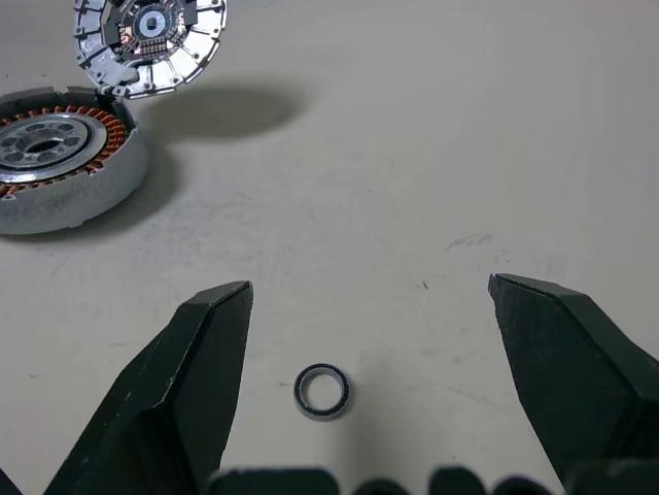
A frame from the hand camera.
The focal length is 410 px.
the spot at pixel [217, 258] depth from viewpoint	18 cm.
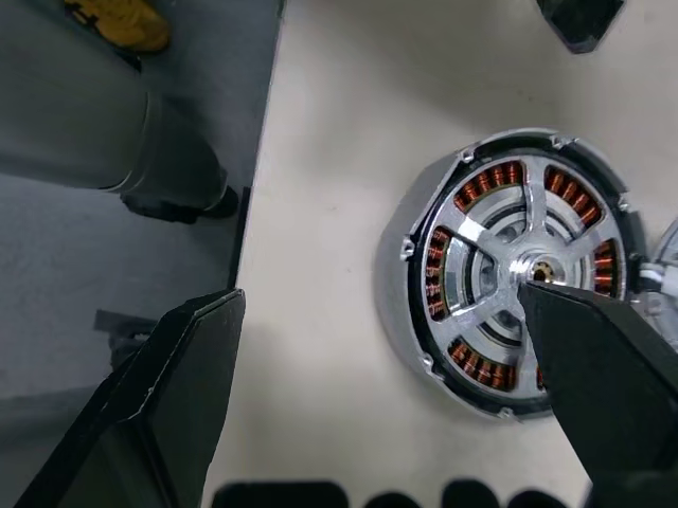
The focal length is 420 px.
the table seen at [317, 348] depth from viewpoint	14 cm.
